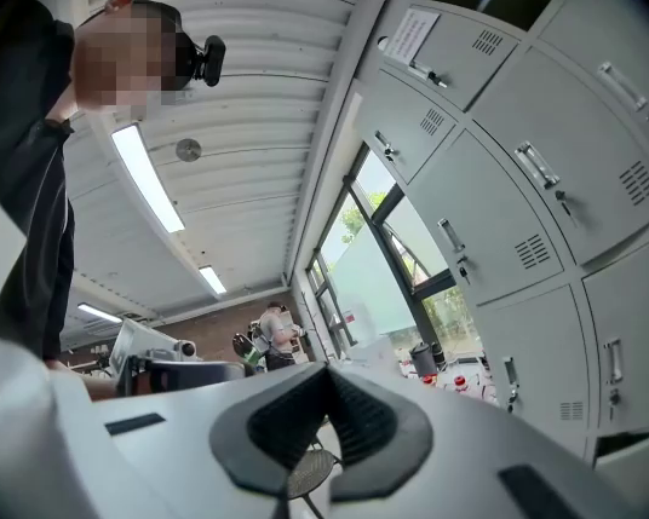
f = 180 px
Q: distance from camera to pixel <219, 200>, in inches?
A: 82.2
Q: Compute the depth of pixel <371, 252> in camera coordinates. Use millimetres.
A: 2141
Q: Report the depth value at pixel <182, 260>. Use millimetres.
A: 2423
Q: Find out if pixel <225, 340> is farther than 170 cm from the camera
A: yes
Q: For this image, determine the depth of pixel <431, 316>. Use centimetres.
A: 149.9
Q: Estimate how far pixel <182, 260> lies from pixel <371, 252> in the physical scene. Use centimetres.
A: 274.1
